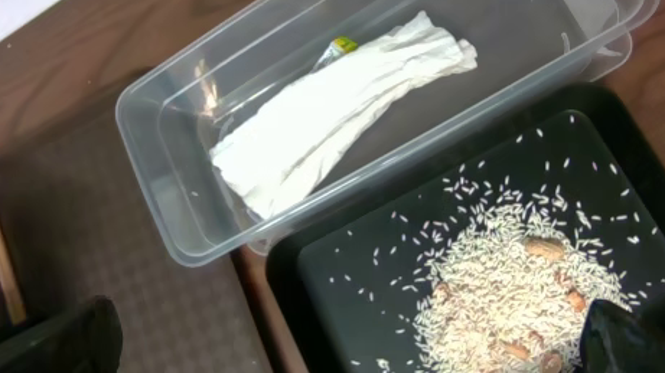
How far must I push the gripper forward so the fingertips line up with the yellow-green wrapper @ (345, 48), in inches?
10.9 inches forward.
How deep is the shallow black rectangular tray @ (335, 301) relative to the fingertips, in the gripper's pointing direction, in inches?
I'd say 8.7 inches.
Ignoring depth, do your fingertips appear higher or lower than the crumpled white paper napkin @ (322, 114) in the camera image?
The fingertips are lower in the camera image.
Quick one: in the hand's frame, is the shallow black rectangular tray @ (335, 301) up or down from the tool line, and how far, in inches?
The gripper should go 6.9 inches down.
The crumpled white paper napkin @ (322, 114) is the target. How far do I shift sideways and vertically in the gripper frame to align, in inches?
Shift 0.7 inches left and 1.3 inches down.
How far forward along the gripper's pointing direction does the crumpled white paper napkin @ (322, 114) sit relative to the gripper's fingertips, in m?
Roughly 0.256 meters.
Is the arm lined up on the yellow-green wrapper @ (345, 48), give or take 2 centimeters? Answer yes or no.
Yes.
